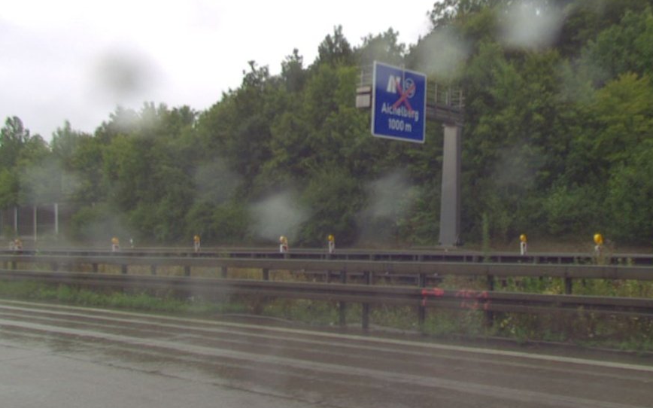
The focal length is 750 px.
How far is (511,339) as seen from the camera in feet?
35.5

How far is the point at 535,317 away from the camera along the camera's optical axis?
36.6 feet

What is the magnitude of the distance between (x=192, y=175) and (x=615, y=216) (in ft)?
120

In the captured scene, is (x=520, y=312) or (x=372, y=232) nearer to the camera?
(x=520, y=312)

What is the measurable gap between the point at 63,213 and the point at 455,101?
4770 cm

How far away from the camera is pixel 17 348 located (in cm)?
1067

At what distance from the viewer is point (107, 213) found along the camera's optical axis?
6399cm

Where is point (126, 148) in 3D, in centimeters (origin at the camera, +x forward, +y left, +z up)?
(7057, 1851, 494)

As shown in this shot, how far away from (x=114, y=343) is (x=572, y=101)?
34893mm

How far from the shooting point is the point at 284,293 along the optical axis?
14537 millimetres

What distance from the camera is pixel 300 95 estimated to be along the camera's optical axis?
57132mm

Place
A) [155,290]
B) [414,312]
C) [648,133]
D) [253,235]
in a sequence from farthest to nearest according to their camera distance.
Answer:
[253,235] → [648,133] → [155,290] → [414,312]

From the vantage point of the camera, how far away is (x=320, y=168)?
51.4m

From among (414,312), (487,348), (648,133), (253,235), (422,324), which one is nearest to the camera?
(487,348)

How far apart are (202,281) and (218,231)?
3848 centimetres

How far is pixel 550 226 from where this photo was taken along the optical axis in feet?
124

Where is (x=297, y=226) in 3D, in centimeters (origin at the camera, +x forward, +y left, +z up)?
(4848, 185, -142)

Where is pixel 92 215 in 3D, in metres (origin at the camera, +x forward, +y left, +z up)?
(66.28, 20.48, -1.04)

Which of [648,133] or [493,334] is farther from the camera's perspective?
[648,133]

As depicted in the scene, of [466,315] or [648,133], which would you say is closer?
[466,315]

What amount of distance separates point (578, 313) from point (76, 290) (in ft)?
43.2

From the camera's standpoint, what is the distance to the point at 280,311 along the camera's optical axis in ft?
47.6

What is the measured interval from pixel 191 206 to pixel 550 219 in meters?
30.5
